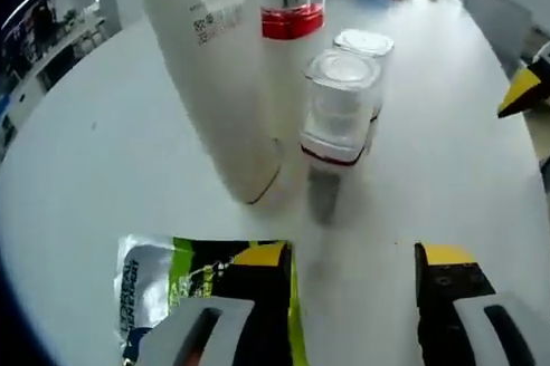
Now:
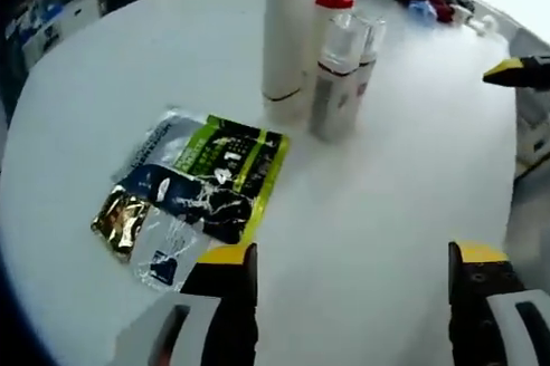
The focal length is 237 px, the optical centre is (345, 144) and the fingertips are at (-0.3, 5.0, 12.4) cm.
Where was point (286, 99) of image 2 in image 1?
[265, 193]
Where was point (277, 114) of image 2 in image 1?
[260, 211]
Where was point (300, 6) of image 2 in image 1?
[235, 56]
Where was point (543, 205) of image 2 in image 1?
out of view
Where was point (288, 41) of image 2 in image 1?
[234, 122]
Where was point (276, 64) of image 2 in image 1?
[229, 154]
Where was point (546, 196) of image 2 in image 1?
out of view
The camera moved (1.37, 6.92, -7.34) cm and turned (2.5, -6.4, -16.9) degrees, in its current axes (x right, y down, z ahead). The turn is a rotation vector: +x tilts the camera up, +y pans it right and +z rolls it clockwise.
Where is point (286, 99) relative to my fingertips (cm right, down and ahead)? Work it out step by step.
Match in image 1: (265, 193)
Lens distortion: small
With the camera's turn undone = (265, 193) rotated by (-2.5, 6.4, 16.9) degrees = (281, 181)
Shift in y = 181 − 99 = 82 px
Pixels from centre = 181 − 144 = 37 px
Depth = (focal length × move down − pixels from centre × move ahead) ÷ shift = (237 × 6.92 − 37 × (-7.34)) ÷ 82 = (1640.04 − (-271.58)) ÷ 82 = 1911.62 ÷ 82 = 23.3 cm
Right of the camera ≈ -6.0 cm
Down from the camera ≈ -4.5 cm
From the fingertips = (right, down, depth) − fingertips = (-6.0, -4.5, 23.3) − (-0.3, 5.0, 12.4) = (-5.7, -9.5, 10.9) cm
Between the fingers? no
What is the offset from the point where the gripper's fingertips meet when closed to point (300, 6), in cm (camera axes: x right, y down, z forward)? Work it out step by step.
Match in image 1: (235, 56)
Lens distortion: too large to triangulate
Depth by eye ≈ 16.4 cm
Right of the camera ≈ -3.7 cm
Down from the camera ≈ -11.1 cm
From the fingertips = (right, down, depth) − fingertips = (-3.7, -11.1, 16.4) − (-0.3, 5.0, 12.4) = (-3.4, -16.1, 4.0) cm
Between the fingers? no
